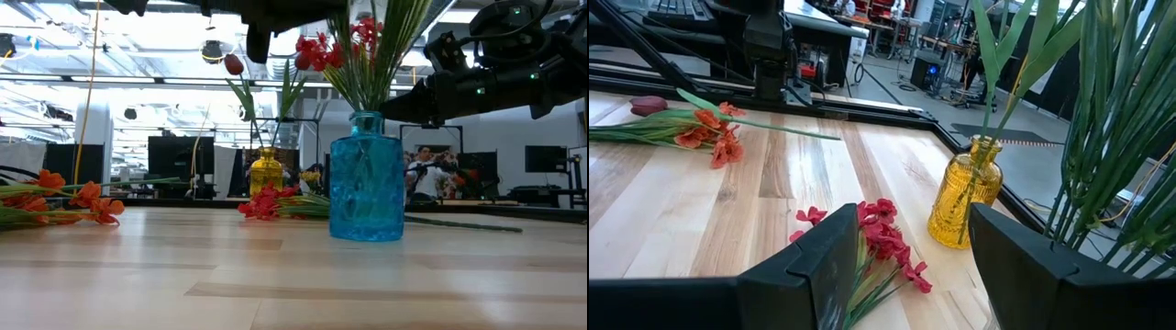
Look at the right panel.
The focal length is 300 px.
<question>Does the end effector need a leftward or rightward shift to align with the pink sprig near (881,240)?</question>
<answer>left</answer>
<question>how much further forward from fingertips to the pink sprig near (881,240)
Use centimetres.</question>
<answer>13.9 centimetres</answer>
